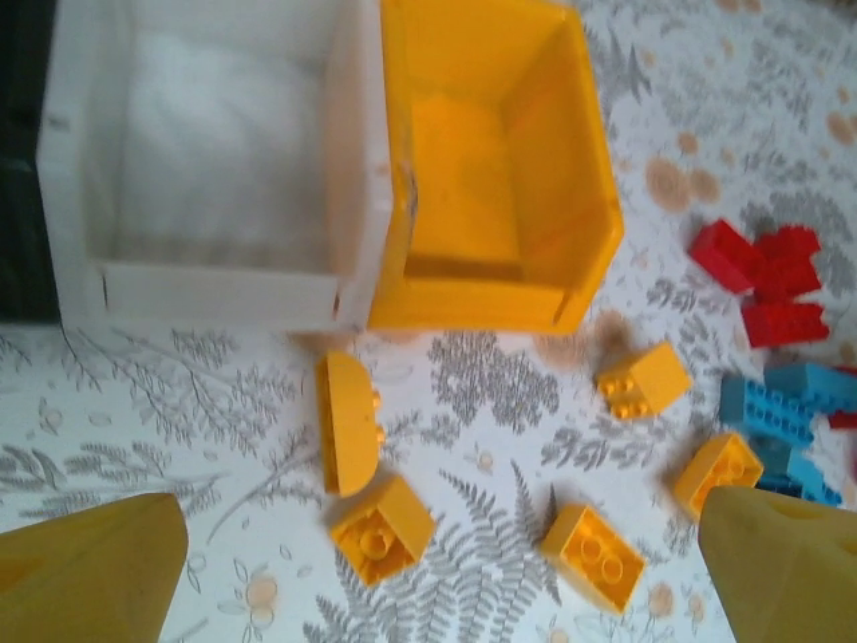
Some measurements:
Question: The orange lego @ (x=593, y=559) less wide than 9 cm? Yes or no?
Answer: yes

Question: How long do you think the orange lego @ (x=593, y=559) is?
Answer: 5.3 cm

